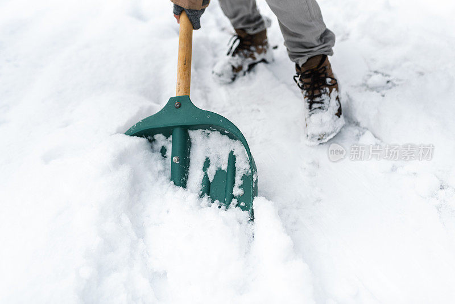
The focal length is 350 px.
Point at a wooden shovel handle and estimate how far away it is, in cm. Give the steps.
Pixel: (184, 55)
Opposite edges: (183, 94), (184, 11)
Size in the image = √((184 - 183)² + (94 - 11)²) = 83 px
Actual size ≈ 23.4 cm
Distance from the camera = focal length × actual size / size in the image = 350 × 23.4 / 83 = 98.7 cm
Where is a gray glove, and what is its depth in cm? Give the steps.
Pixel: (190, 15)
Opposite edges: (174, 6), (200, 21)
Size in the image = √((200 - 174)² + (21 - 6)²) = 30 px
Actual size ≈ 8.9 cm
Distance from the camera = focal length × actual size / size in the image = 350 × 8.9 / 30 = 103.8 cm
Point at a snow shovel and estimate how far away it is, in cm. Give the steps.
Pixel: (209, 122)
Opposite edges: (181, 13), (251, 218)
Size in the image = √((251 - 181)² + (218 - 13)²) = 217 px
Actual size ≈ 56.4 cm
Distance from the camera = focal length × actual size / size in the image = 350 × 56.4 / 217 = 91.0 cm
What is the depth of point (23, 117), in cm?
103.7
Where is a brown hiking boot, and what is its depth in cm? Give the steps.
Pixel: (319, 99)
Opposite edges: (313, 57), (325, 141)
Size in the image = √((325 - 313)² + (141 - 57)²) = 85 px
Actual size ≈ 25.5 cm
Distance from the camera = focal length × actual size / size in the image = 350 × 25.5 / 85 = 105.0 cm
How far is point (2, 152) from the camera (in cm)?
94.4
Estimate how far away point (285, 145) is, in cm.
106.5
